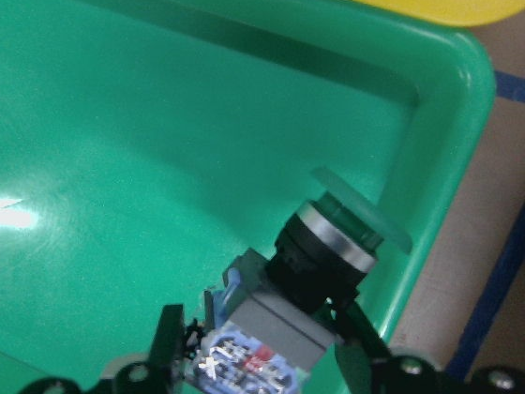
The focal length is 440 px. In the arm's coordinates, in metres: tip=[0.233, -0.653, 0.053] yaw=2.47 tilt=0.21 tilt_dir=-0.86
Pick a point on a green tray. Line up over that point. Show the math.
Green tray: pixel (136, 103)
Going straight down, the gripper lands at: (273, 278)
Offset right in the picture ~ -0.065 m
Offset up in the picture ~ 0.086 m
Picture right, in the arm's axes = (cos(yaw), sin(yaw)) = (cos(2.47), sin(2.47)) = (-0.783, 0.622)
Picture up, in the arm's axes = (-sin(yaw), cos(yaw)) = (-0.622, -0.783)
Move = offset right * picture right + offset up * picture up = -0.065 * (-0.783, 0.622) + 0.086 * (-0.622, -0.783) = (-0.003, -0.108) m
New position = tip + move = (0.233, -0.653) + (-0.003, -0.108) = (0.230, -0.761) m
Length of the move = sqrt((-0.003)**2 + (-0.108)**2) = 0.108 m
Already lined up (within 0.02 m)? 0.108 >= 0.02, so no
